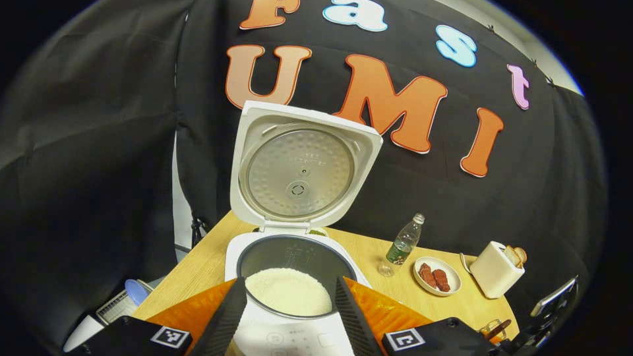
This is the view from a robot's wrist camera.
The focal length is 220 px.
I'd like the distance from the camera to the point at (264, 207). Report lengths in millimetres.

397

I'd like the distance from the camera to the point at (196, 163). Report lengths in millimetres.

847

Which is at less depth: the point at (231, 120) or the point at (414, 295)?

point at (414, 295)

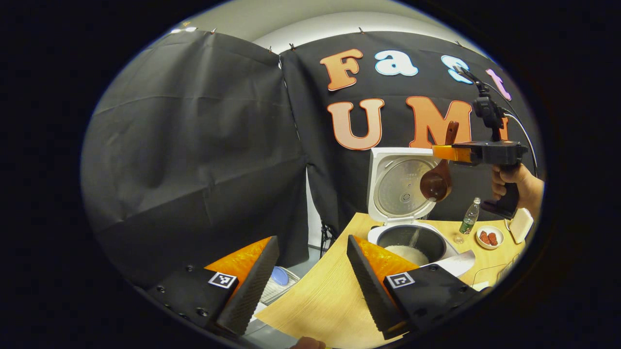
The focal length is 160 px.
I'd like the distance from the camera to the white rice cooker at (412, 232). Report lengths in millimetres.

393

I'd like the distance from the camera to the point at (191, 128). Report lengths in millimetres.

428

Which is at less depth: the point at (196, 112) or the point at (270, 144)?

point at (196, 112)

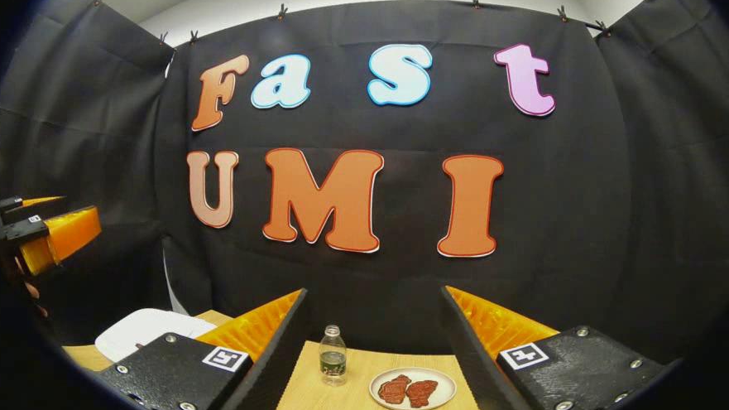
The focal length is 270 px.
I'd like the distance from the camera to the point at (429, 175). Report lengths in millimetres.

646

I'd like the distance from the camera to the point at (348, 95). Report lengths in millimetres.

684

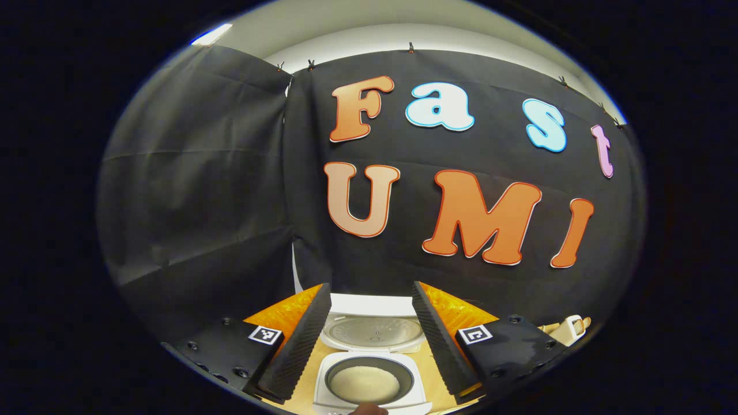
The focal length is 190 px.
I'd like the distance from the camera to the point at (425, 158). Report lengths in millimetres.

531

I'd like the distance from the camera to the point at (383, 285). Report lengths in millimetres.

709

